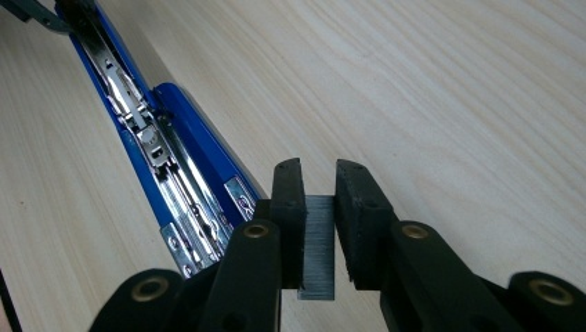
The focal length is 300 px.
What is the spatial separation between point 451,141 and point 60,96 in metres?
0.269

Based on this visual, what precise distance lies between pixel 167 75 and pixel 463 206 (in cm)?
20.4

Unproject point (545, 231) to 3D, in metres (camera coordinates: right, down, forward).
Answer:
(0.127, 0.033, 0.150)

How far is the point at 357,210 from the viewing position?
75 mm

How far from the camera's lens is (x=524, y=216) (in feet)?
0.503

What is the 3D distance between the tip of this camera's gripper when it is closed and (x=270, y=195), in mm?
68

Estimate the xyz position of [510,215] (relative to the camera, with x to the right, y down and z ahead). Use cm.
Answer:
(11.3, 2.6, 15.5)

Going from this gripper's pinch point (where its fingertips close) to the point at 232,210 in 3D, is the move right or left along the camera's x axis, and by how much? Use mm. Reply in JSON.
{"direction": "left", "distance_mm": 41}

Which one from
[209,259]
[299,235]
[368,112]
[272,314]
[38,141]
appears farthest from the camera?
[38,141]

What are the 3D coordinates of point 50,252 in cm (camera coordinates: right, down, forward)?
(-15.6, 5.6, 19.2)

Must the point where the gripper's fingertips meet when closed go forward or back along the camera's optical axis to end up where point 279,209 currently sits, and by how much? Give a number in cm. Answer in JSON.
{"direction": "back", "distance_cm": 3.7}

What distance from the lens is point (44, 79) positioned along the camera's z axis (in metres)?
0.227

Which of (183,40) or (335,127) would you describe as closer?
(335,127)

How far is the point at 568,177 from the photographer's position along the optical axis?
0.155 metres

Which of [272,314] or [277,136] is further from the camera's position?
[277,136]

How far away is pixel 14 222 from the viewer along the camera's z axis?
20.2cm

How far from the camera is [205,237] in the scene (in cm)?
15.7

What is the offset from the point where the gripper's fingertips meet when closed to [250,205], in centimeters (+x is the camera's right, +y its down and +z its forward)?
(-3.1, 1.5, 5.0)

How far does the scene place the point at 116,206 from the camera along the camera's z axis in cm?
19.2

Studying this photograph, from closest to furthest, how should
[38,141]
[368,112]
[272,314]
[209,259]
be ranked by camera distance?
[272,314]
[209,259]
[368,112]
[38,141]

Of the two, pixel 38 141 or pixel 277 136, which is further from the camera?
pixel 38 141

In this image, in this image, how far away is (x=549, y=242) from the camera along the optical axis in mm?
149

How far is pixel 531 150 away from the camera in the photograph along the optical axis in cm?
16.0

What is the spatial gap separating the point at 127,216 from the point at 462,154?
20.3cm

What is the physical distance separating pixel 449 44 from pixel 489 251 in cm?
12.1

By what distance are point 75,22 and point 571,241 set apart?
1.006 feet

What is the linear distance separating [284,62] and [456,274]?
0.557 feet
